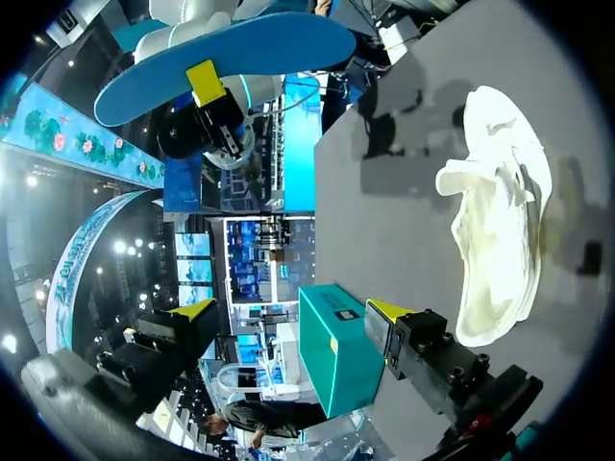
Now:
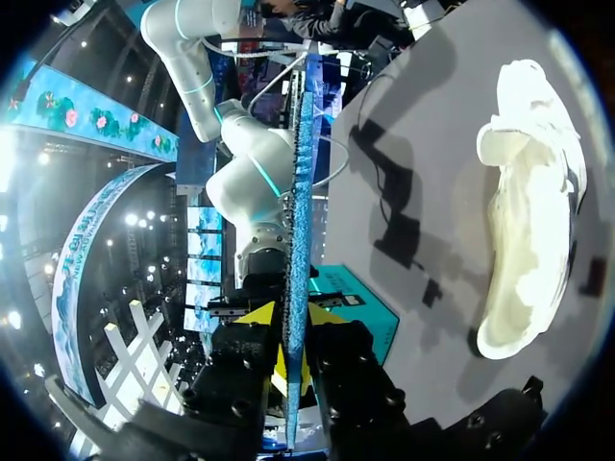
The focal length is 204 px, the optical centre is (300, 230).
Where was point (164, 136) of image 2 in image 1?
[149, 163]
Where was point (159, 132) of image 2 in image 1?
[143, 158]
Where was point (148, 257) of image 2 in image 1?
[138, 286]
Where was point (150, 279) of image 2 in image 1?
[142, 307]
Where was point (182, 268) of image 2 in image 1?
[173, 295]
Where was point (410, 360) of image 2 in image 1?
hidden
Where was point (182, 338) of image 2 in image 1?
hidden
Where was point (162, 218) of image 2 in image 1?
[151, 245]
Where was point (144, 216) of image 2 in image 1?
[133, 243]
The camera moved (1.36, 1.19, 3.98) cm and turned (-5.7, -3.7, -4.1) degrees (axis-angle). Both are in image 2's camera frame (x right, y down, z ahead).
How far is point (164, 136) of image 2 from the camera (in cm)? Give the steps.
Match in image 1: (149, 163)
Lens distortion: too large to triangulate
Depth by eye: about 418.3 cm
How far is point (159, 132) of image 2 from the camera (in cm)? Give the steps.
Match in image 1: (143, 158)
Lens distortion: too large to triangulate
Depth by eye: about 388.5 cm
